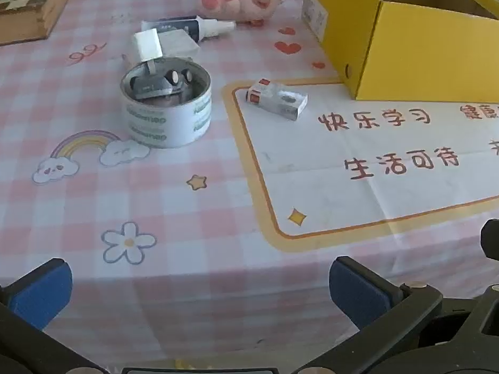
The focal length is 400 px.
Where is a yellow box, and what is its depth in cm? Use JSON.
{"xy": [440, 54], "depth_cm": 36.1}
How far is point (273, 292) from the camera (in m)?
0.280
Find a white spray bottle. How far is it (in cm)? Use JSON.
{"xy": [209, 28], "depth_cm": 47.1}
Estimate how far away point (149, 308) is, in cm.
27.8
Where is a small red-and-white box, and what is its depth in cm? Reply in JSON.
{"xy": [277, 99], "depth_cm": 37.9}
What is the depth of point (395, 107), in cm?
40.0
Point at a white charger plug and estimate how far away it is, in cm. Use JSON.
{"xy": [148, 44], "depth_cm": 35.7}
